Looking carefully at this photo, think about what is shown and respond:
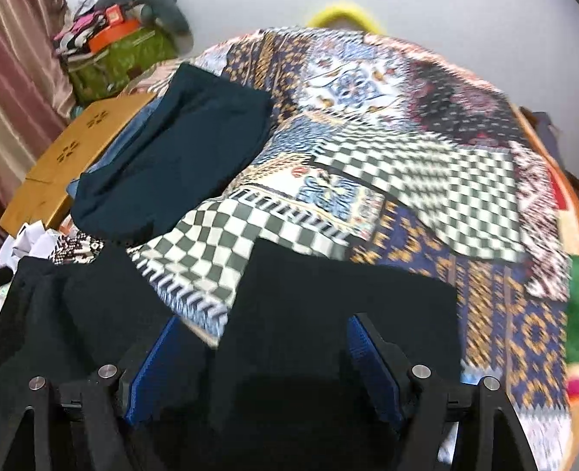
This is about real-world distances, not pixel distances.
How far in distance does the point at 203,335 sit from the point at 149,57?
153.8 centimetres

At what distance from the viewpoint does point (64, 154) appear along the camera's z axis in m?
0.482

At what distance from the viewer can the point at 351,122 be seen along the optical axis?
368 mm

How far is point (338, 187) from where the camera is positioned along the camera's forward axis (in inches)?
9.21

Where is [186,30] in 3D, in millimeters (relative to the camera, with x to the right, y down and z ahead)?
(-544, -1190, 1107)

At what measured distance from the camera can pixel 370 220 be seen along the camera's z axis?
0.721 ft

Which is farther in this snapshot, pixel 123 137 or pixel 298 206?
pixel 123 137

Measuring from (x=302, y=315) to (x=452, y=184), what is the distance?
0.270 meters

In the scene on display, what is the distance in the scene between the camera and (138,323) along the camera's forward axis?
0.148 metres

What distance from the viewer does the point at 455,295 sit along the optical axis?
0.605 ft

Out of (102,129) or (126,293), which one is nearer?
(126,293)

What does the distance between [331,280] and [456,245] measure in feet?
0.545

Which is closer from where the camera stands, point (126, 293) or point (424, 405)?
point (424, 405)

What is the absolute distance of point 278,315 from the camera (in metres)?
0.160

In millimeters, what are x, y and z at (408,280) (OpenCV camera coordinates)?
(90, 32, 185)

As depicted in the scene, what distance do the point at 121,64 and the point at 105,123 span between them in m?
0.770

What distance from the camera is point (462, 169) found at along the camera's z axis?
1.001 feet

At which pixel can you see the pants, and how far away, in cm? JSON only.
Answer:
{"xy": [335, 301], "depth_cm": 16.8}
